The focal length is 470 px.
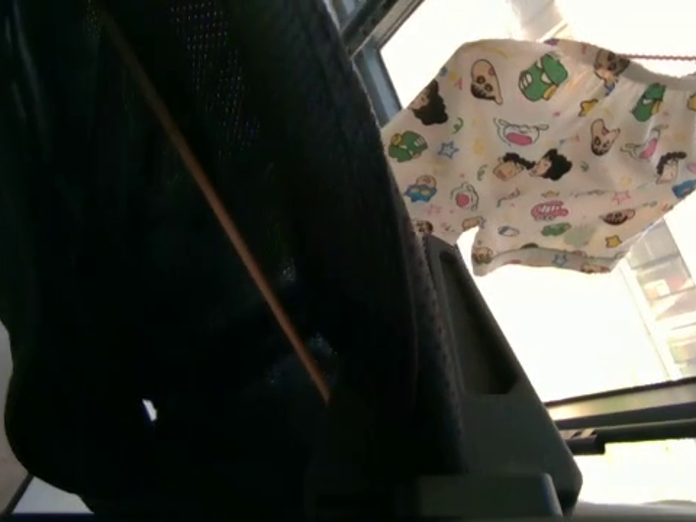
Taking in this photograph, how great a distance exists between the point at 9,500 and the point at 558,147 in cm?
90.7

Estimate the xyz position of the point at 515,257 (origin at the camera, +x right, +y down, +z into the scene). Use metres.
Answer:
(0.283, -0.006, 0.776)

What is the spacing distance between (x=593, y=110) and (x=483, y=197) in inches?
7.30

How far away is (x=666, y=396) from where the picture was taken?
42.44 inches

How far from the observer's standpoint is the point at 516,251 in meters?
0.763

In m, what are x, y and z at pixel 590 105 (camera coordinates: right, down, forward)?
(0.292, -0.187, 0.544)

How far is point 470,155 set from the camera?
626 mm

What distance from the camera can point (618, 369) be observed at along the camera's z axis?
1210mm

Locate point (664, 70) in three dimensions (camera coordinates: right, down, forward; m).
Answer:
(0.372, -0.224, 0.525)

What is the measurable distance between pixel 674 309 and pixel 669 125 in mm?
661

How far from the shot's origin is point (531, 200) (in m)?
0.673

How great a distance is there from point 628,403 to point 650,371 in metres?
0.099

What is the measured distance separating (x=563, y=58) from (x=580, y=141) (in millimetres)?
120

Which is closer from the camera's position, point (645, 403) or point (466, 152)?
point (466, 152)

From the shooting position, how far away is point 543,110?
557 mm

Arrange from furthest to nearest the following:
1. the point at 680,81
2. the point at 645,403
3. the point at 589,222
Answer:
the point at 645,403
the point at 589,222
the point at 680,81

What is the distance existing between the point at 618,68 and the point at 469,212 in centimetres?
27.2

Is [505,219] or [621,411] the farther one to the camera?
[621,411]

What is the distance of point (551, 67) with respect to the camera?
0.517 meters

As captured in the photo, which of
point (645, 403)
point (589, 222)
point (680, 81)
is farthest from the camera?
point (645, 403)

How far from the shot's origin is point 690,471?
1.110 metres

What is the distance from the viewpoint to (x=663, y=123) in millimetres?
553
